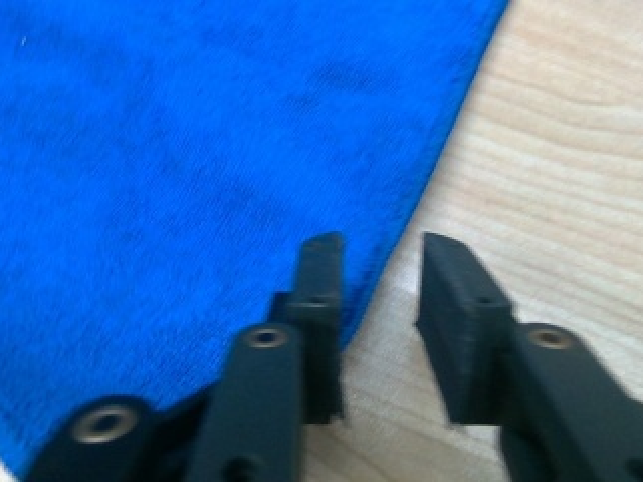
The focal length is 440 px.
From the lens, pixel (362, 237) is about 12.2 cm away.
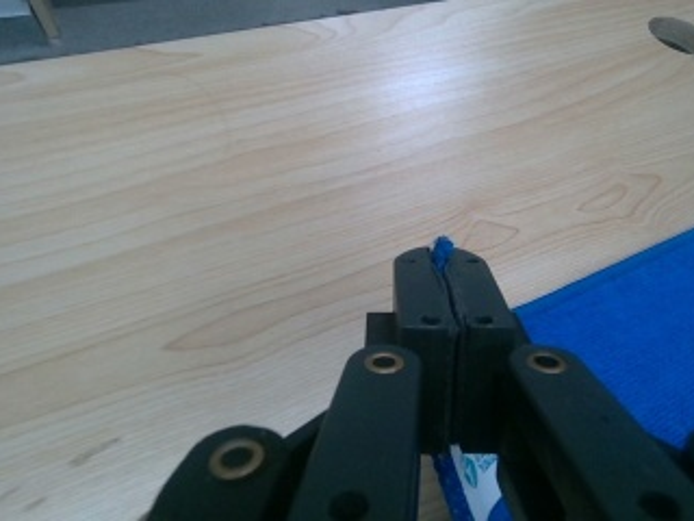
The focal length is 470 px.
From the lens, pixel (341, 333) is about 18.0 cm away.
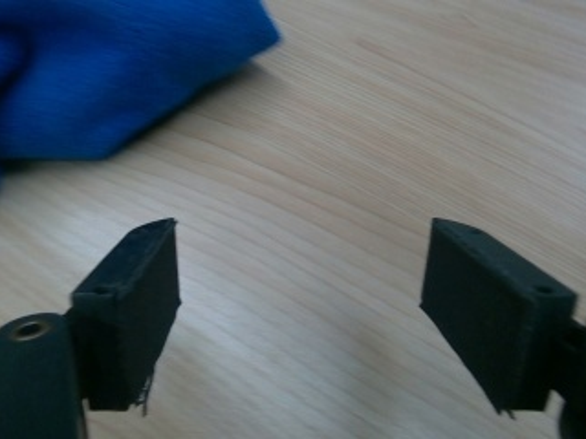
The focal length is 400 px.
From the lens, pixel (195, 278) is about 13.4 cm away.
